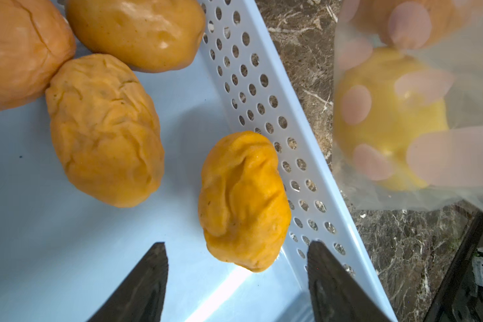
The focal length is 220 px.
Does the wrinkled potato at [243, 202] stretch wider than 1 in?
Yes

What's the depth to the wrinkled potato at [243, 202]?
5.3 in

